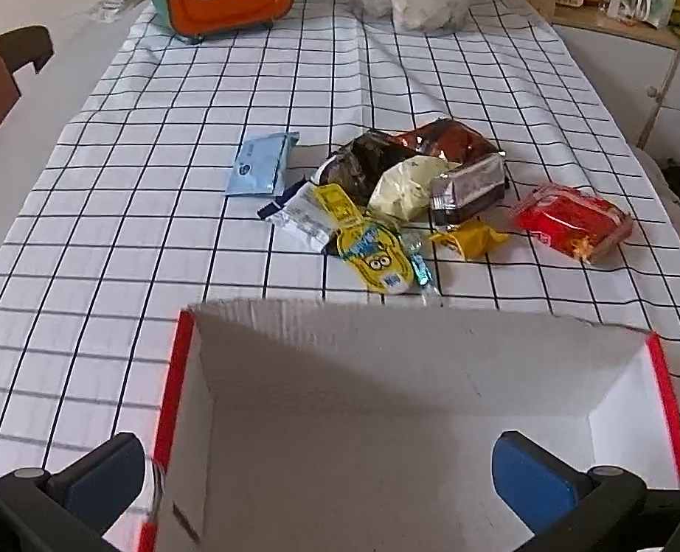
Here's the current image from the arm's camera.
Prompt: How far is the checked tablecloth at x=193, y=110 from where the picture was taken?
A. 27.9 cm B. 60.3 cm
Response: B

Prompt: Camera distance of the open box at x=628, y=397?
A. 31.6 cm B. 7.4 cm C. 15.3 cm D. 65.5 cm
Response: A

Prompt: From the camera, how far is the point at x=359, y=307?
A. 63.8 cm B. 138.0 cm C. 298.3 cm D. 29.5 cm
Response: D

Prompt: What's the range from the camera to the point at x=515, y=200?
A. 20.4 cm B. 32.7 cm C. 52.4 cm D. 83.8 cm
Response: C

